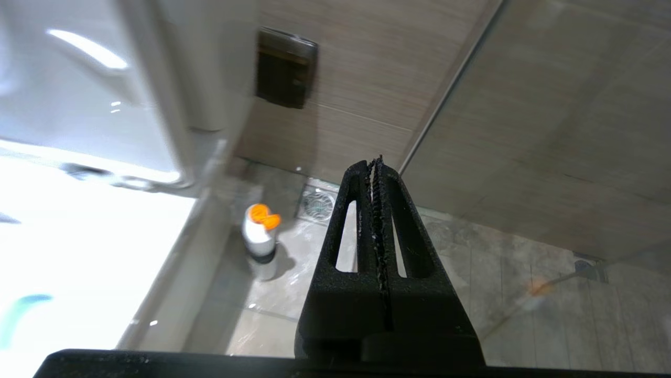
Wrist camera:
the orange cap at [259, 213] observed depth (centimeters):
55.0
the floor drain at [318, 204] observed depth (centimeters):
90.3
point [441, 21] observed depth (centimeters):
47.3
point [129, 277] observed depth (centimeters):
34.6
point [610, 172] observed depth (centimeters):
63.5
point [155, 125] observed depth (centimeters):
28.9
